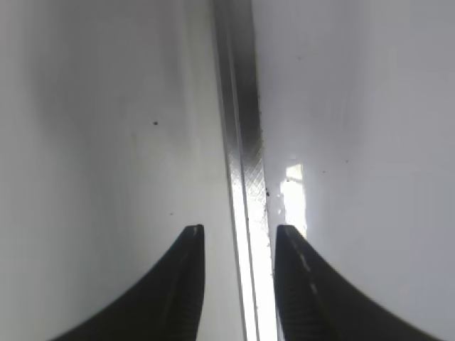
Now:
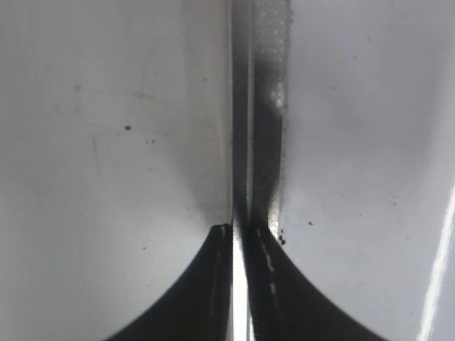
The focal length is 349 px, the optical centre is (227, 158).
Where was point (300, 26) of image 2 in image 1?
[265, 49]
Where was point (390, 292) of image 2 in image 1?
[359, 238]
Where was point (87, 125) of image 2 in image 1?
[131, 126]
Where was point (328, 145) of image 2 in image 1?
[296, 127]
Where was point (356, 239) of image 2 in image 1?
[326, 196]
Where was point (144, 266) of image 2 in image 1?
[174, 228]
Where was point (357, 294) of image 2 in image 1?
[334, 241]
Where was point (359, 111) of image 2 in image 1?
[314, 102]
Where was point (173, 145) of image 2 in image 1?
[189, 135]
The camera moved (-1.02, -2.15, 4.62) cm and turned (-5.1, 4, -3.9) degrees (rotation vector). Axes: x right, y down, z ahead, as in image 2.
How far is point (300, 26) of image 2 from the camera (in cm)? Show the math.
Same point in image 1: (265, 49)
Lens distortion: small
With the camera's turn undone = (265, 49) rotated by (5.1, -4, 3.9) degrees = (250, 17)
Shift in x = 250 - 300 = -50 px
Pixels from centre = 250 - 227 = 23 px
Depth = (focal length × move right - pixels from centre × move ahead) / shift = (349 × (-1.02) - 23 × 4.62) / (-50) = (-355.98 - 106.26) / (-50) = -462.24 / (-50) = 9.2 cm
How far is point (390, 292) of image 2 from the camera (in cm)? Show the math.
Same point in image 1: (359, 238)
Lens distortion: small
With the camera's turn undone = (359, 238) rotated by (5.1, -4, 3.9) degrees = (325, 212)
Shift in y = 212 - 292 = -80 px
Pixels from centre = 212 - 158 = 54 px
Depth = (focal length × move down - pixels from centre × move ahead) / shift = (349 × (-2.15) - 54 × 4.62) / (-80) = (-750.35 - 249.48) / (-80) = -999.83 / (-80) = 12.5 cm
